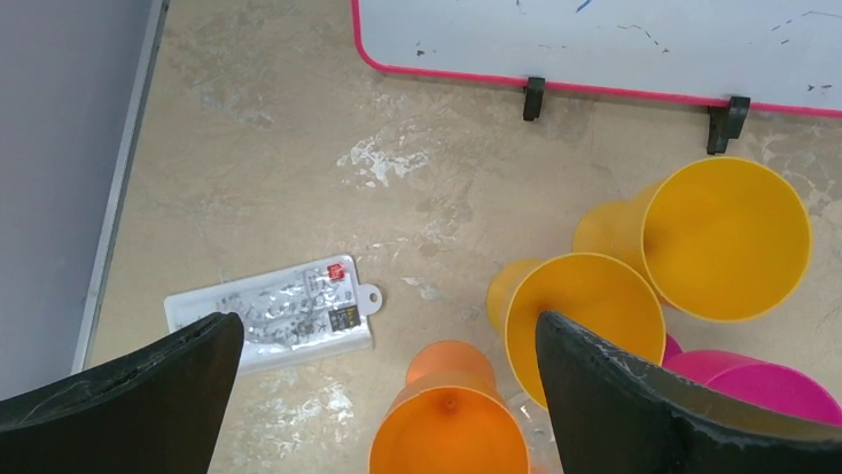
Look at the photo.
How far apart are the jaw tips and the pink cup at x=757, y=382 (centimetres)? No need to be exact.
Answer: 22 centimetres
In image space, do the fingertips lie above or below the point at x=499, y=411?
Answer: above
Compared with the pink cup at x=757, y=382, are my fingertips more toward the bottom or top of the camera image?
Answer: top
